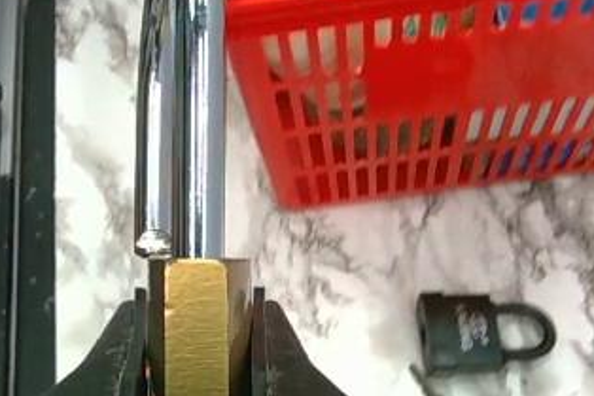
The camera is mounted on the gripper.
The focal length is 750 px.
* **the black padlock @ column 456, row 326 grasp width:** 2 in
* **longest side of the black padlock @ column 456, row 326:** 4 in
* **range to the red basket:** 17 in
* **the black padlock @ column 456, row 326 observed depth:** 19 in
